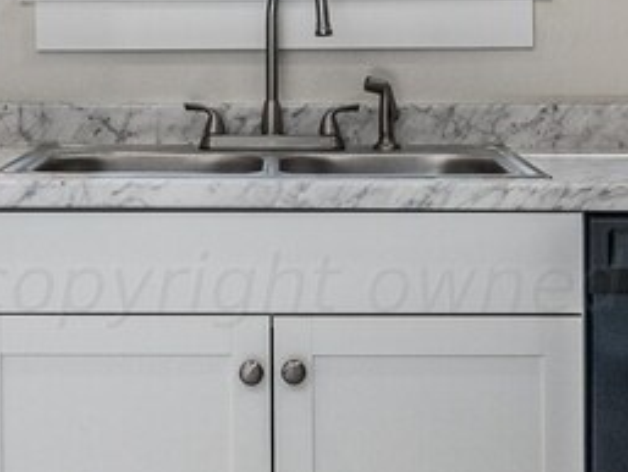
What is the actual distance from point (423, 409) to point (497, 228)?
25cm

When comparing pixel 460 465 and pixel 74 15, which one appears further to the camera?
pixel 74 15

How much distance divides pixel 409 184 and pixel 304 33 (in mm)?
758

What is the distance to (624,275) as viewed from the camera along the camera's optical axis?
2.38 m

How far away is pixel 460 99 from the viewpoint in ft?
10.2

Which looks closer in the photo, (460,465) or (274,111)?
(460,465)

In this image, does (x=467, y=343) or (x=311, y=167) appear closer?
(x=467, y=343)

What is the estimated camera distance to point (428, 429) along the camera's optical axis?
7.93ft

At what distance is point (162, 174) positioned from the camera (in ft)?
8.72

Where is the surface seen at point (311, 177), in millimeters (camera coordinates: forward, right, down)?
(2401, -3, -73)

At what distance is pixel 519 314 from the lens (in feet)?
7.89

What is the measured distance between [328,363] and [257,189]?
0.24 m

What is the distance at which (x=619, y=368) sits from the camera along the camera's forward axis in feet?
7.84

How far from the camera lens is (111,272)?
2.40m

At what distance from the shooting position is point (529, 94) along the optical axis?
10.2 feet

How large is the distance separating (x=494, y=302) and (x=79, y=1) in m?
1.01

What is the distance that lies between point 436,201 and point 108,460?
527 mm

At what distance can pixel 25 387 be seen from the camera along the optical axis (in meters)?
2.42

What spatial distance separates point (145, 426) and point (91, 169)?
2.11 ft

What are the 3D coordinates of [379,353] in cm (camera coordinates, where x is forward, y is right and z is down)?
(241, 8, 15)

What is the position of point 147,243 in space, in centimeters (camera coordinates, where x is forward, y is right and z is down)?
(240, -21, 1)
